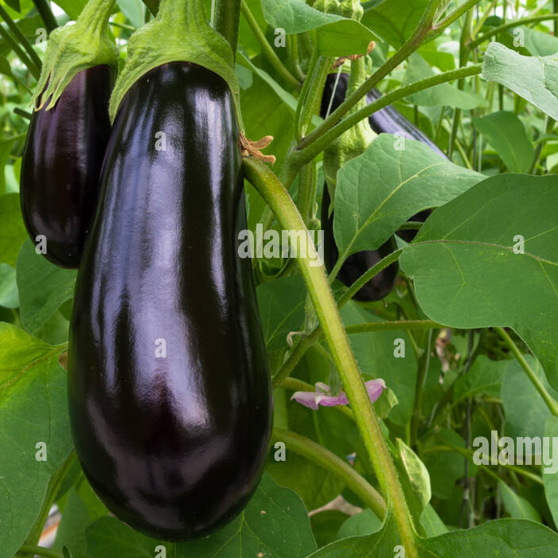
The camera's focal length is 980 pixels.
Question: Tell me how long the pale purple flower near (x=339, y=399) is, end to end. Answer in centimetres. No need to be exact. Say it as you would aloud.
Answer: Five centimetres.

Question: Say which is more distant from the camera: the green sepal near (x=181, y=16) or the pale purple flower near (x=339, y=399).
Answer: The pale purple flower.

